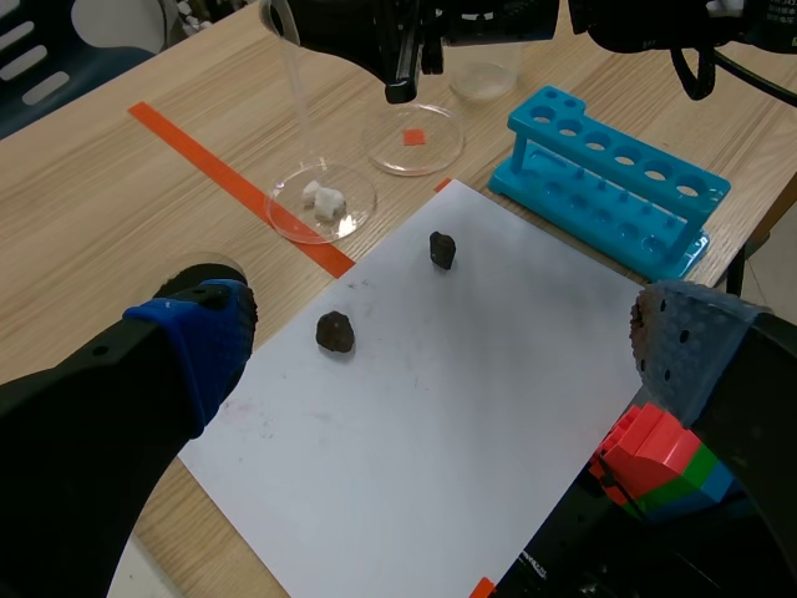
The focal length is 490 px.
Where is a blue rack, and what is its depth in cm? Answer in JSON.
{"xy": [618, 211], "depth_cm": 37.1}
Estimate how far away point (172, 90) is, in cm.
51.5
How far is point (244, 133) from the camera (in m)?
0.469
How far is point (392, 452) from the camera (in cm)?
30.0
